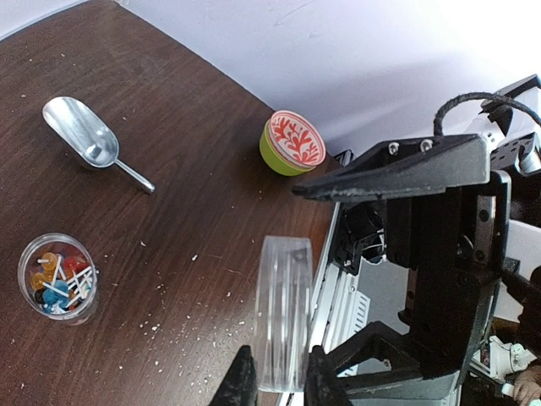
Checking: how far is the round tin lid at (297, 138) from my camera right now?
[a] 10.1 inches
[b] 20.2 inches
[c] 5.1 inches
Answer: b
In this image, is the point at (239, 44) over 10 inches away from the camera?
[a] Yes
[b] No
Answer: a
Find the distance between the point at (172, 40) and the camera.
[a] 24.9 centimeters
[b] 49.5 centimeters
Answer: b
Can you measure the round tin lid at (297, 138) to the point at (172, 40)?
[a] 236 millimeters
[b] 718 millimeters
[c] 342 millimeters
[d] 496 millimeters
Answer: c
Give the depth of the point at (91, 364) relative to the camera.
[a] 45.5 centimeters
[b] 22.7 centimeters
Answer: b
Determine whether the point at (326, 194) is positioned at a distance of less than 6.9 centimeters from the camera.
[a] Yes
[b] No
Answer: b
